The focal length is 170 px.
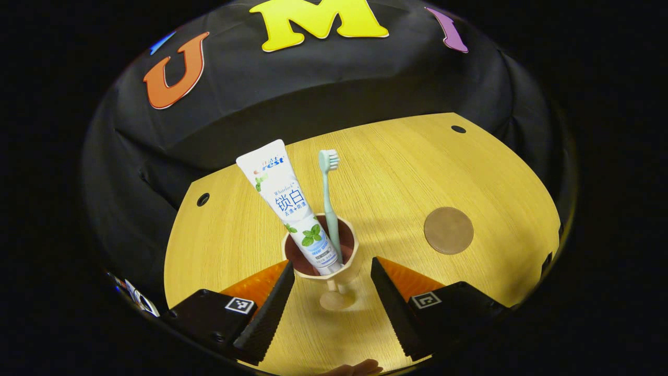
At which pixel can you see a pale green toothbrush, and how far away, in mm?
(332,221), 152 mm

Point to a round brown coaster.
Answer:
[448, 230]

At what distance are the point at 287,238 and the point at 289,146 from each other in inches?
14.43

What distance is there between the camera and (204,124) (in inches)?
13.20

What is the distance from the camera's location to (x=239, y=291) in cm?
8.1

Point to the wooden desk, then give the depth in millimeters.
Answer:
[407, 172], 298 millimeters

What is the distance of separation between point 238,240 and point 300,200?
220 mm

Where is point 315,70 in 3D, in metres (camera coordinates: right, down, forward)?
(-0.037, -0.334, 0.295)

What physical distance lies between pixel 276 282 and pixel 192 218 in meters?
0.412

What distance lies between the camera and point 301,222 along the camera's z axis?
0.450ft

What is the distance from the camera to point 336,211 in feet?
0.903

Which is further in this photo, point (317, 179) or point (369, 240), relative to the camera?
point (317, 179)

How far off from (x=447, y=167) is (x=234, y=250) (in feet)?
1.521

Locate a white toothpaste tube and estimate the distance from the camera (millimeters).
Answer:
(284, 196), 134 millimeters

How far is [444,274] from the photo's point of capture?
0.166 meters

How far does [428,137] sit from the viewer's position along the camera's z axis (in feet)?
1.204

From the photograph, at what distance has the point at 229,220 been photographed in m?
0.306

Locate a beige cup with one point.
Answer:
(348, 266)

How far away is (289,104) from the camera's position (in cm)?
35.9

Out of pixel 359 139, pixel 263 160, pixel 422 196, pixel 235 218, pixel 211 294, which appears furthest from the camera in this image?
pixel 359 139

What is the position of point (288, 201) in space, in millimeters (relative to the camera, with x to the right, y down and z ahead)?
(-35, 7, 135)

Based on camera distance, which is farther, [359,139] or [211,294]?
[359,139]
